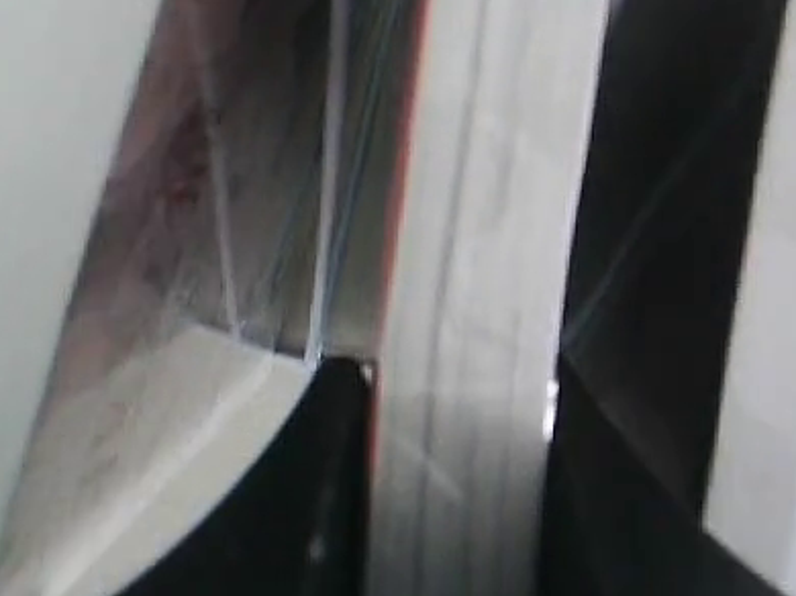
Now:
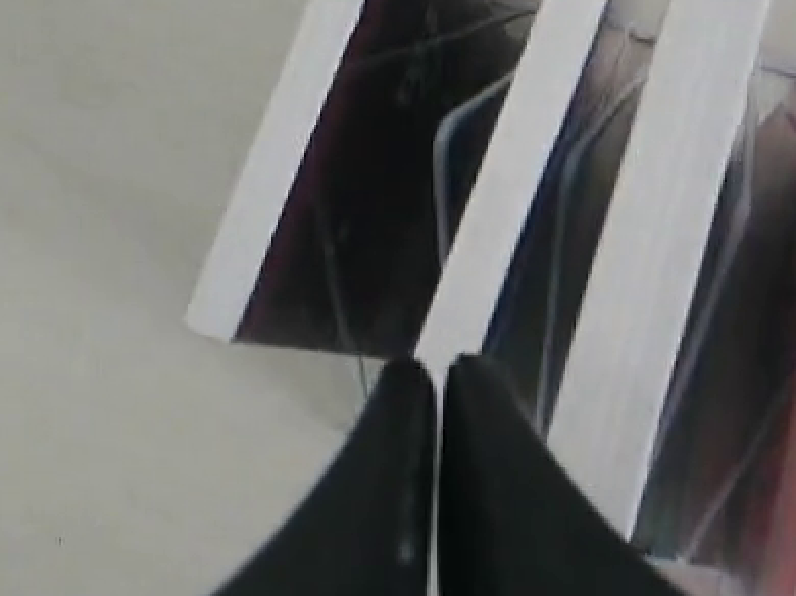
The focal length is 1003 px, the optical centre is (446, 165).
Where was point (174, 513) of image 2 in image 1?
out of view
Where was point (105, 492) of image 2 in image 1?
out of view
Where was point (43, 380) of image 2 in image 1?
out of view
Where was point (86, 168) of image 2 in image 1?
out of view
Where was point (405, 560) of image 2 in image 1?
on the gripper
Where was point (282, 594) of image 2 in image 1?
on the gripper
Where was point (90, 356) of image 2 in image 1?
out of view
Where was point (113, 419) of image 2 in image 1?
out of view
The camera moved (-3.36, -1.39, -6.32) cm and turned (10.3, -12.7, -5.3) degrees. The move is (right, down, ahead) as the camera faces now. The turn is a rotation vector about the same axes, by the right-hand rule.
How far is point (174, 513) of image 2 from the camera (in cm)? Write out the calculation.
In image 1: out of view, so can't triangulate
Estimated depth ≈ 39.7 cm
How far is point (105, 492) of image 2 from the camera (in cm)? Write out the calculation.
In image 1: out of view, so can't triangulate
Estimated depth ≈ 40.3 cm
